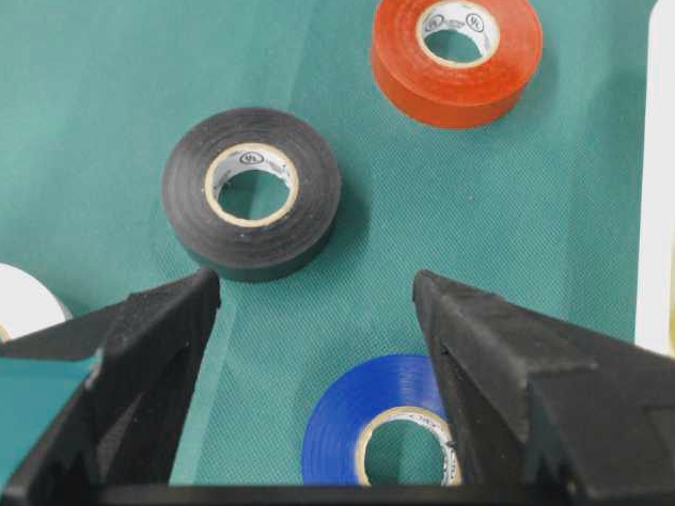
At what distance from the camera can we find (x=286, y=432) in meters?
0.255

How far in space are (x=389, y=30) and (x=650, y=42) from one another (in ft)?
0.347

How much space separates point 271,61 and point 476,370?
23.3 centimetres

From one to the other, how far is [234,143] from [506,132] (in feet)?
0.390

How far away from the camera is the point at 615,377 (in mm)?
88

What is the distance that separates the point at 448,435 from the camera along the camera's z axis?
0.243 metres

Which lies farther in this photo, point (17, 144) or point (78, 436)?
point (17, 144)

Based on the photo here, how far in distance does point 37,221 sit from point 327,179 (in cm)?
11.9

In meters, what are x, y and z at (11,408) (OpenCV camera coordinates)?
(-0.038, 0.018, 0.080)

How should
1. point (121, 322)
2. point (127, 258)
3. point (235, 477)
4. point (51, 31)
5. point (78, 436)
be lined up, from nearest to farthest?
point (78, 436) < point (121, 322) < point (235, 477) < point (127, 258) < point (51, 31)

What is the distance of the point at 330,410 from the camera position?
24.0cm

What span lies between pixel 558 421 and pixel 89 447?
0.058m

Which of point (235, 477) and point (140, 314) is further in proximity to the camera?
point (235, 477)

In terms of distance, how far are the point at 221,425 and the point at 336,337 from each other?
54 millimetres

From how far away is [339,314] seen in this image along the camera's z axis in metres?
0.272

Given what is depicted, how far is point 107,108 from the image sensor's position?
0.301 m

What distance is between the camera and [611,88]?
0.315 metres

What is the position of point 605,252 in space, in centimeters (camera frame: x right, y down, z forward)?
(11.0, 0.0, 28.6)

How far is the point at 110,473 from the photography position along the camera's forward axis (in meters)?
0.115

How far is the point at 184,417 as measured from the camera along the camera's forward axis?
0.432 ft

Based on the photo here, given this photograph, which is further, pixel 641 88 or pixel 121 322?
pixel 641 88

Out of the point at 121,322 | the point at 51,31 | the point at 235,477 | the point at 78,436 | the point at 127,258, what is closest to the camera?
the point at 78,436

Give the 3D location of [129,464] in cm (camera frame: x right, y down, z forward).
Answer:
(-3.5, 3.6, 11.6)
